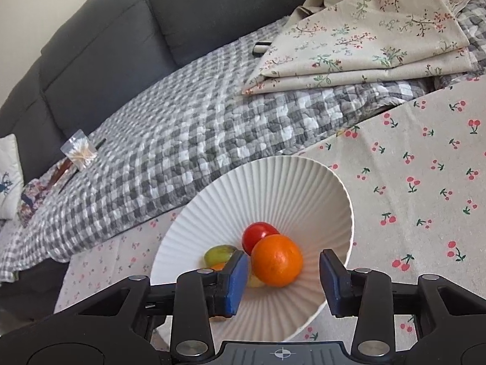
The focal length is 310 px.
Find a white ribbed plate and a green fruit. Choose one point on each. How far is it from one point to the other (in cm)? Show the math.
White ribbed plate: pixel (295, 194), depth ≈ 29.6 cm
Green fruit: pixel (217, 254), depth ≈ 28.3 cm
Difference across the image ≈ 9.3 cm
Depth difference = 29.6 − 28.3 = 1.3 cm
Straight-line distance = √(difference across the image² + depth difference²) = √(9.3² + 1.3²) = 9.4 cm
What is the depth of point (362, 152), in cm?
31.1
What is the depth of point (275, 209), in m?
0.31
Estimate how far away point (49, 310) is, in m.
0.79
